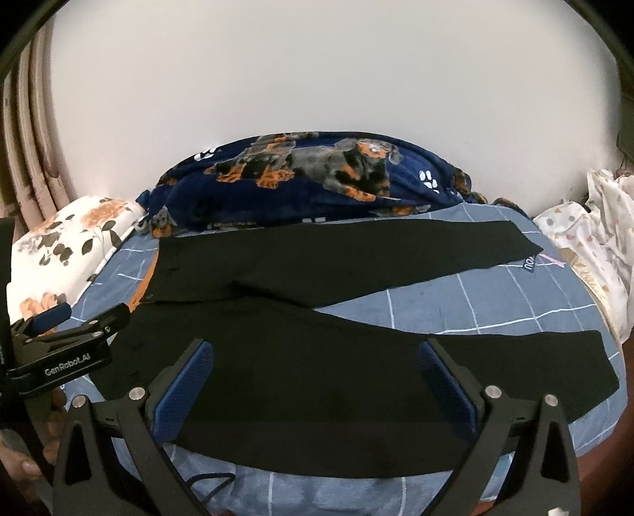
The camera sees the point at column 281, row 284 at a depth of 36 cm.
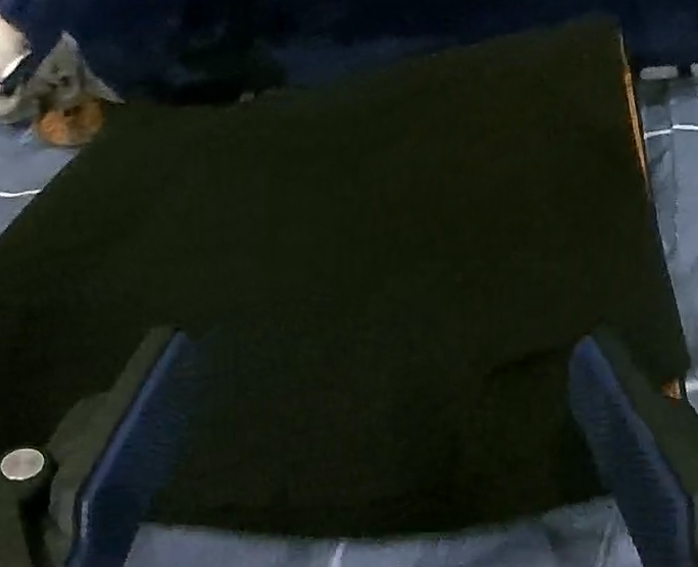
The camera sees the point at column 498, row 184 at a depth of 23 cm.
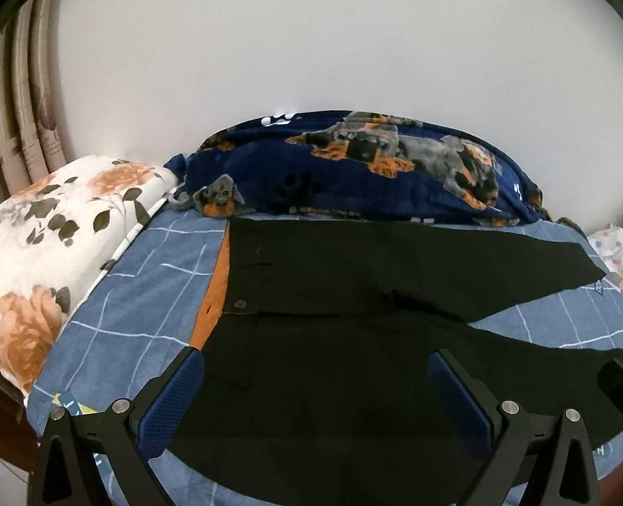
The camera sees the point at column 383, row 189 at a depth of 43 cm.
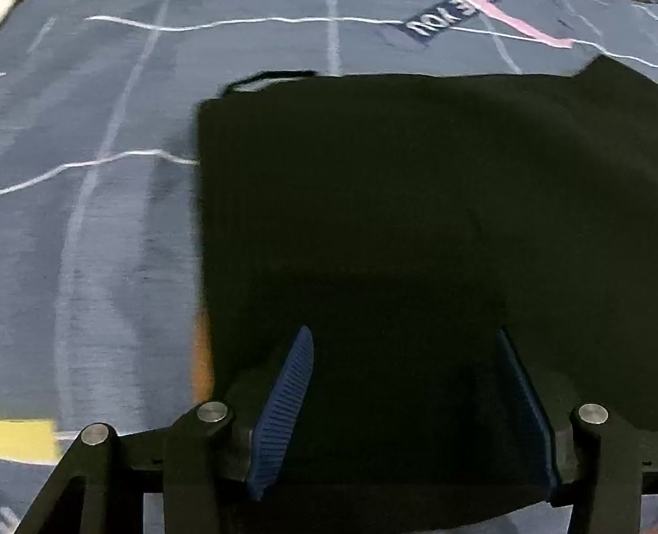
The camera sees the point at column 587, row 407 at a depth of 7 cm.
